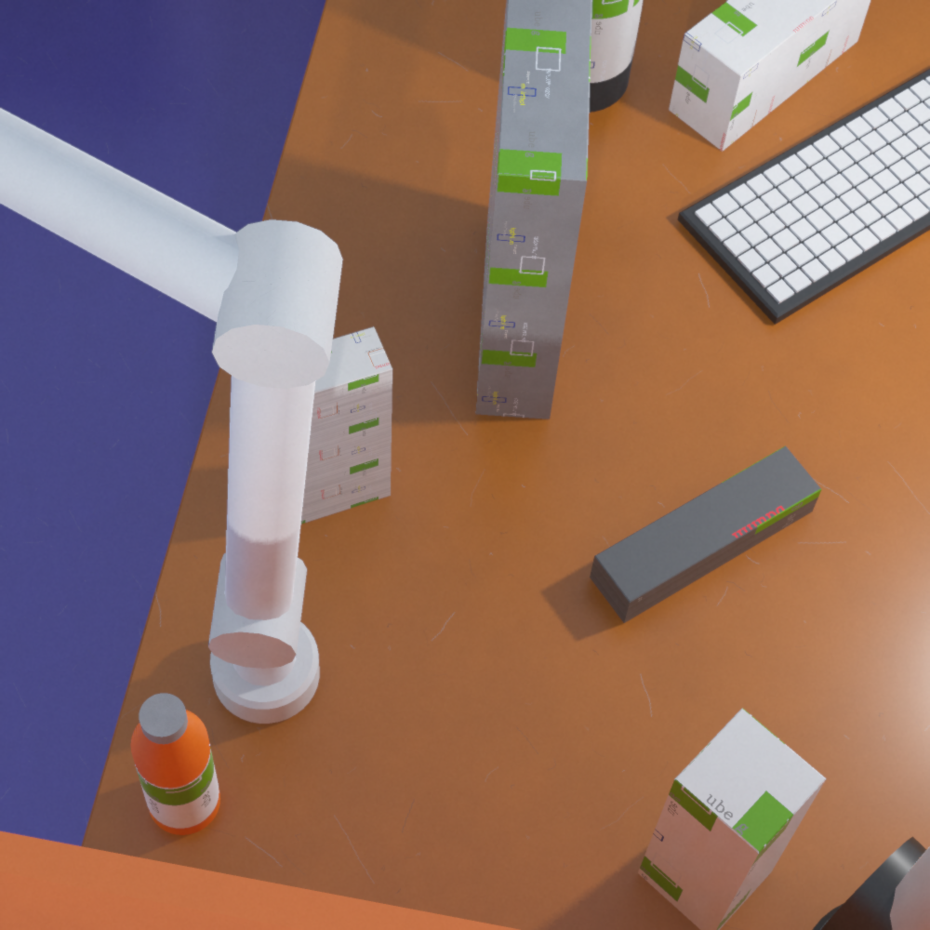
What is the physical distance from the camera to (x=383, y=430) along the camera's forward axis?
140.3 centimetres

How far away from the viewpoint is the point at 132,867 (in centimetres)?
94.1

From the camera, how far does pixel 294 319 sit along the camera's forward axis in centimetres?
95.4

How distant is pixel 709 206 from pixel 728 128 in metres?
0.078

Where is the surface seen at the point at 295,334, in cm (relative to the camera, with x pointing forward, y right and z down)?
(95.4, -8.5, -6.5)

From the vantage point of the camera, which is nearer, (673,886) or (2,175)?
(2,175)

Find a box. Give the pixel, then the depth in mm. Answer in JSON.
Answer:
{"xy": [728, 821], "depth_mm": 1176}

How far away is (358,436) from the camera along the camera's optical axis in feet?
4.585

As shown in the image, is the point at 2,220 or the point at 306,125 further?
the point at 2,220

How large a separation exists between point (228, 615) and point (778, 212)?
0.632m

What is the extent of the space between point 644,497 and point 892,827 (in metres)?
0.315

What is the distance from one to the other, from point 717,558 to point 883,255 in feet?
1.116

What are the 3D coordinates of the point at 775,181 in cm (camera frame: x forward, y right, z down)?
(164.3, 26.7, -24.3)

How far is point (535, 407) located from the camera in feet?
4.992

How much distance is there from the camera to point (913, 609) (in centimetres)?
146.6

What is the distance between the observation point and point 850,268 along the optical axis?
1605 mm

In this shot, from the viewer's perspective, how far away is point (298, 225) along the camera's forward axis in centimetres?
98.0

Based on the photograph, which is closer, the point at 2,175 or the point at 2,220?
the point at 2,175
